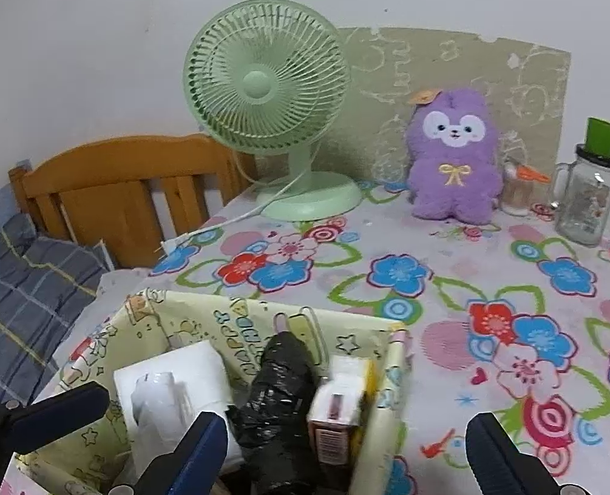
<question>Order the spot at pixel (x=374, y=167) and the spot at pixel (x=97, y=412) by distance to the camera: which is closest?</question>
<answer>Looks like the spot at pixel (x=97, y=412).</answer>
<question>Please report the distance between the lens and the spot at pixel (x=431, y=372).</question>
<answer>Looks like 285 mm.</answer>
<question>Which one is less deep in the scene, the spot at pixel (x=405, y=293) or the spot at pixel (x=219, y=426)?</question>
<answer>Looks like the spot at pixel (x=219, y=426).</answer>
<question>I'd like to know which is nearer the camera: the spot at pixel (x=115, y=292) or the spot at pixel (x=150, y=284).</question>
<answer>Going with the spot at pixel (x=150, y=284).</answer>
